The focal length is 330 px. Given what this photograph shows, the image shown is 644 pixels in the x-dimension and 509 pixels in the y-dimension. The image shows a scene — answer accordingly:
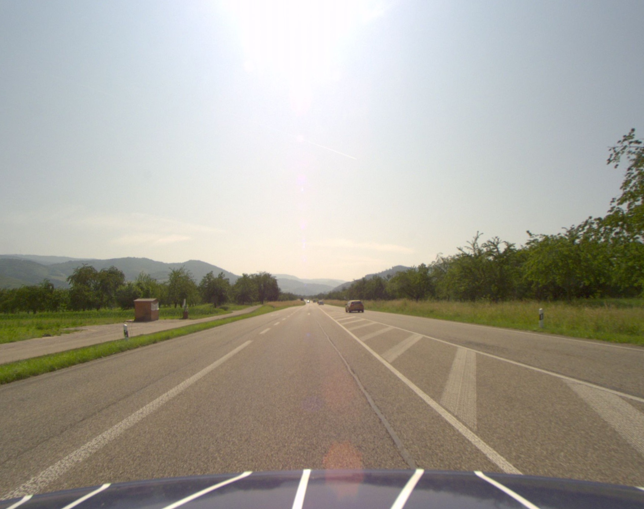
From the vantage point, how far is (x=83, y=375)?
7.74 meters

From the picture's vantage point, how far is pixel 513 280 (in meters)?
34.3

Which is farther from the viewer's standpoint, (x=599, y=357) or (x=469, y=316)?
(x=469, y=316)

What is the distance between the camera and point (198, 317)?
40644mm

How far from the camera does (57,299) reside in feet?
213

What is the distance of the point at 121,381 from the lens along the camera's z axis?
6940 millimetres

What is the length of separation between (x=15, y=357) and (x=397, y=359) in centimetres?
1577

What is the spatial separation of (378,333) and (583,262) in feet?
60.2

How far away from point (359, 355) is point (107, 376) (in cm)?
660

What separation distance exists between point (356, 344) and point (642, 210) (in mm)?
14504

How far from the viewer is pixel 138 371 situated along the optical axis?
7.98m

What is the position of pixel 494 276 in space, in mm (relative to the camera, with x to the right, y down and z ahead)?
(17634, 2394, 35129)

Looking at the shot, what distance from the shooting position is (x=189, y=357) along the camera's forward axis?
9.95 m

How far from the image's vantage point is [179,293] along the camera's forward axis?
68809 mm

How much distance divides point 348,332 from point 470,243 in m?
26.5

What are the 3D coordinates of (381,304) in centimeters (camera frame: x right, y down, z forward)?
(908, 791, 5172)

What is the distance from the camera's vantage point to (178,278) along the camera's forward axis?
7050 cm

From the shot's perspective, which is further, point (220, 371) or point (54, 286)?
point (54, 286)

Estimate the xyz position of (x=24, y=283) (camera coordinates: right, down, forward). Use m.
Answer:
(-58.85, 5.70, 62.96)

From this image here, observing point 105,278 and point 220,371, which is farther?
point 105,278

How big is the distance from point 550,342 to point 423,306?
22718mm

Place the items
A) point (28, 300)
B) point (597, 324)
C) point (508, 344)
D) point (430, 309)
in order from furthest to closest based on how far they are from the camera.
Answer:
1. point (28, 300)
2. point (430, 309)
3. point (597, 324)
4. point (508, 344)

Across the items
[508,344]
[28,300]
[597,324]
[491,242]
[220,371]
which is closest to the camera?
[220,371]
